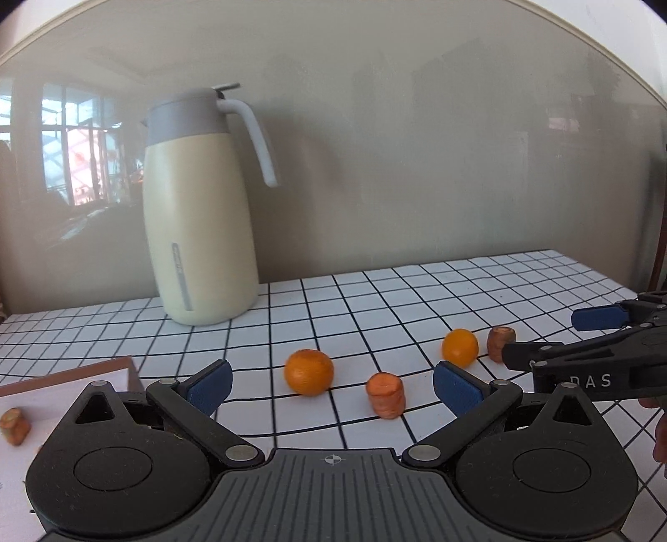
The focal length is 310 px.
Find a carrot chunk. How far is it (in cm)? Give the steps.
Location: (386, 394)
Endpoints: (368, 400), (404, 391)
Size in pixels = √((404 − 368)² + (400 − 391)²) = 37 px
Physical size ≈ 2.6 cm
Distance = focal length × physical size ÷ size in pixels = 310 × 2.6 ÷ 37 = 21.8 cm
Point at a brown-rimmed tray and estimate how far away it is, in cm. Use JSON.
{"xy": [75, 373], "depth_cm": 19.3}
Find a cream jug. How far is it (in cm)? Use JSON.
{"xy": [198, 217], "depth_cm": 30.3}
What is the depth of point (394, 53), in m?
0.379
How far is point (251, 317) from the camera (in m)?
0.361
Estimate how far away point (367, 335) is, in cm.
31.9
